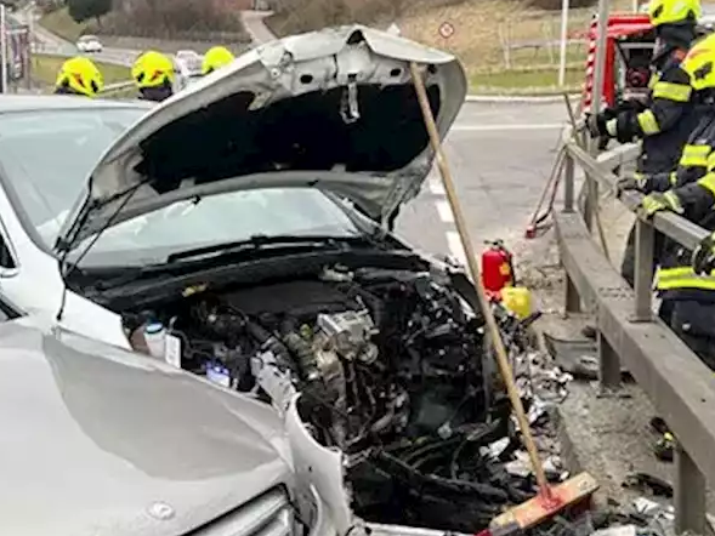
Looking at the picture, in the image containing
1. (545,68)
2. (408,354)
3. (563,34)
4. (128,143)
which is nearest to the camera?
(128,143)

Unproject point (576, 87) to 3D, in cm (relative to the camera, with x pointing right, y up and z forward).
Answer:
(578, 478, 3423)

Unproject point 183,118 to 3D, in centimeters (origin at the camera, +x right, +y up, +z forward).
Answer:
(-59, 51, 425)

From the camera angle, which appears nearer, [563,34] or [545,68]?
[563,34]

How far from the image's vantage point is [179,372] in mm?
3722

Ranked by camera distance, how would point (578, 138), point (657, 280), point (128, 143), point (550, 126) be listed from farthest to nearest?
1. point (550, 126)
2. point (578, 138)
3. point (657, 280)
4. point (128, 143)

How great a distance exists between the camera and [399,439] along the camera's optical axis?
4.86m

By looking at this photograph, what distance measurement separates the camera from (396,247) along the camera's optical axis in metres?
5.49

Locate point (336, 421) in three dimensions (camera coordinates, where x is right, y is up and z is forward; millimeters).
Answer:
(-76, -557, 4532)

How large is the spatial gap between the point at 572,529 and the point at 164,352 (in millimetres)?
1547

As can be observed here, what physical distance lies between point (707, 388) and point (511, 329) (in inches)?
67.3

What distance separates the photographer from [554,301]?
9415 mm

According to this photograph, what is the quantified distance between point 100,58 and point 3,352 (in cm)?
5243

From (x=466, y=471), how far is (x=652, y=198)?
131 cm

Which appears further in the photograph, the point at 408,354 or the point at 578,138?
the point at 578,138

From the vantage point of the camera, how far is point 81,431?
3.03 meters

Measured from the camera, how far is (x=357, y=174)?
207 inches

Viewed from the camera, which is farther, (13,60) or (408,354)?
(13,60)

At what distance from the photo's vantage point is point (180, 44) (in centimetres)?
6193

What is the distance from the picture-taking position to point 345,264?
5141mm

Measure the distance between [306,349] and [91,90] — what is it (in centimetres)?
712

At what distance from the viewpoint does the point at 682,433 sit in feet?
13.5

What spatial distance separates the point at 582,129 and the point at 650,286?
487cm
